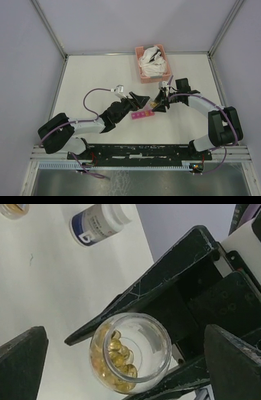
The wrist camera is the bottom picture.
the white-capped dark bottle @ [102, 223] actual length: 92 mm
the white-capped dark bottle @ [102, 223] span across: 49 mm
